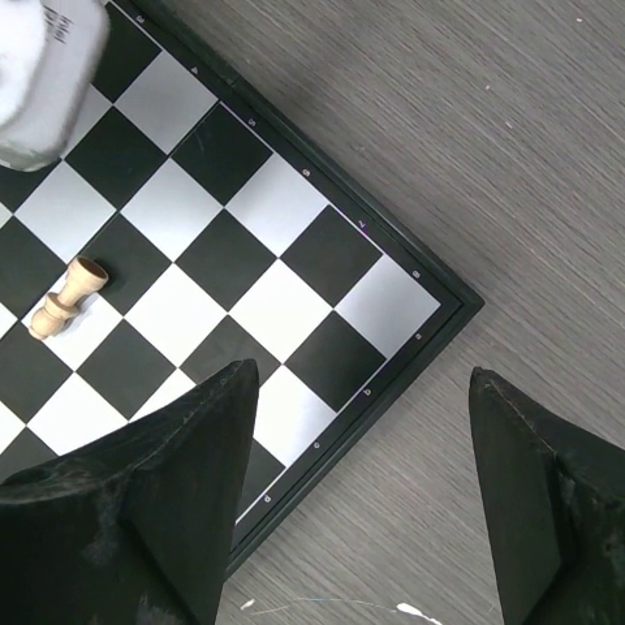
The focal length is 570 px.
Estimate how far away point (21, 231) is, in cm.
26.8
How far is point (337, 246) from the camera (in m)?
0.268
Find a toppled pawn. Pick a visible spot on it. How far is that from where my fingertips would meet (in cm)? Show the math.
Where the fingertips would meet: pixel (358, 378), depth ≈ 14.9 cm
Toppled pawn: pixel (85, 279), depth ≈ 25.4 cm
Forward = object depth − fingertip depth = 25.4 − 14.9 = 10.5 cm
Right of the fingertips ≈ -12.6 cm
Down from the fingertips ≈ -3.3 cm
Distance = √(forward² + right² + down²) = √(10.5² + (-12.6)² + (-3.3)²) = 16.7 cm
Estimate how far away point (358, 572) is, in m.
0.290
